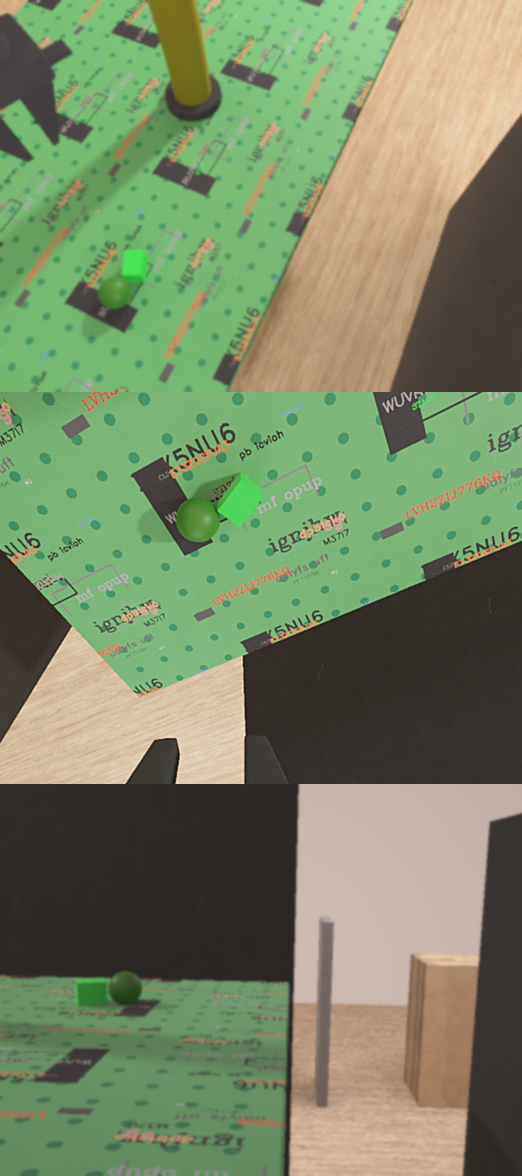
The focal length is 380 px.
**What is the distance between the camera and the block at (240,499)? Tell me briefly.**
Somewhere near 33 cm.

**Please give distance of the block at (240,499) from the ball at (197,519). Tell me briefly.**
My estimate is 4 cm.

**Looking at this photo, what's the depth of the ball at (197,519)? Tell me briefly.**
Maybe 33 cm.

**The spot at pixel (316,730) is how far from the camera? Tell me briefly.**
It's about 73 cm away.

